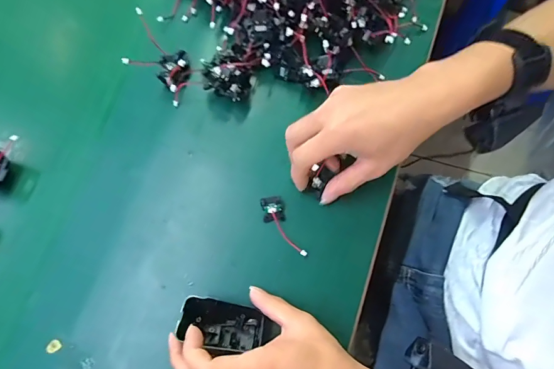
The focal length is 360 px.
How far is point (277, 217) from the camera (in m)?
0.337
